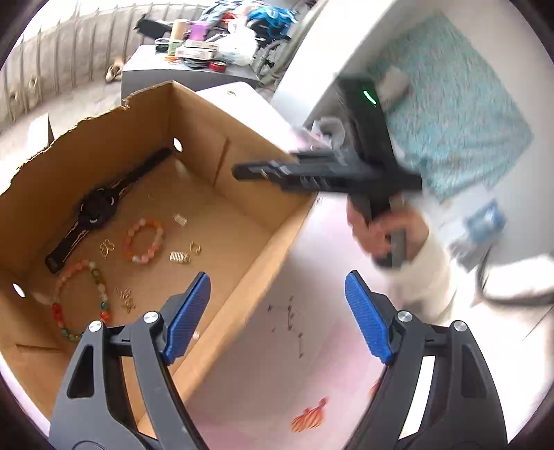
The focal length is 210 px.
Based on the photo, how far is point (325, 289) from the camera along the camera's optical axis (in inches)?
12.12

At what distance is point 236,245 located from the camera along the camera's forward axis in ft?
0.902

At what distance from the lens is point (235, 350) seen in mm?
213

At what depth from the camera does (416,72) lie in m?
1.065

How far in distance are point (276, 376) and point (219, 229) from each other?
20.6cm

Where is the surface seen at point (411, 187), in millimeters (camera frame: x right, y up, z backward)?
(129, 32, -172)

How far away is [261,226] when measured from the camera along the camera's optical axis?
1.003ft

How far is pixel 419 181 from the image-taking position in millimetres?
172

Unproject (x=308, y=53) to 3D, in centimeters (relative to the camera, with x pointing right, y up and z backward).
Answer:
(21.1, 107.7, -104.4)

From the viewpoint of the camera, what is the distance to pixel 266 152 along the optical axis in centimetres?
23.1

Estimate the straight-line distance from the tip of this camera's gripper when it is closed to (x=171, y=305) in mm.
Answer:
65

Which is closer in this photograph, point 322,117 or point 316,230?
point 316,230

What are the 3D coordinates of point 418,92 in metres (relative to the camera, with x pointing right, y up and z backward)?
(1.100, 0.996, -1.140)

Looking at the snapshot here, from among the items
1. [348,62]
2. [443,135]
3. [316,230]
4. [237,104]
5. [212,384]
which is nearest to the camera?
[212,384]

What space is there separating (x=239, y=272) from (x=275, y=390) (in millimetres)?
161

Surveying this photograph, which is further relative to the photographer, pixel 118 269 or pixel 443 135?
pixel 443 135

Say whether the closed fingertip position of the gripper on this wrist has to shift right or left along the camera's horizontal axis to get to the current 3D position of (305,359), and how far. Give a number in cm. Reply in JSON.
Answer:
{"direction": "right", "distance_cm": 3.9}

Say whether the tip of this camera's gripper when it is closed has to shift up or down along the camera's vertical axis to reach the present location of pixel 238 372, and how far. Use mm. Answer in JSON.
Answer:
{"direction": "down", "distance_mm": 139}

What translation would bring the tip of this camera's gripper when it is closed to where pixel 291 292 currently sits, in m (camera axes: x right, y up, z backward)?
(0.022, -0.063, -0.153)

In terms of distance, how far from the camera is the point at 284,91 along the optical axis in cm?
129.2

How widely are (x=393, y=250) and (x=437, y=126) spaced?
164.3 cm

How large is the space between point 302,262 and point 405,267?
0.155 metres

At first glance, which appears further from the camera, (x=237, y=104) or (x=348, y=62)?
(x=348, y=62)

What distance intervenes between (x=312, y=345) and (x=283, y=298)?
3.07 inches

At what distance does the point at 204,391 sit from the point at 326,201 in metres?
0.384

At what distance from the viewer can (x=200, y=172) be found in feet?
0.988

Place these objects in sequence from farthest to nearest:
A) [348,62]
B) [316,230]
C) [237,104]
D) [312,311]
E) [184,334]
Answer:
[348,62]
[237,104]
[316,230]
[312,311]
[184,334]
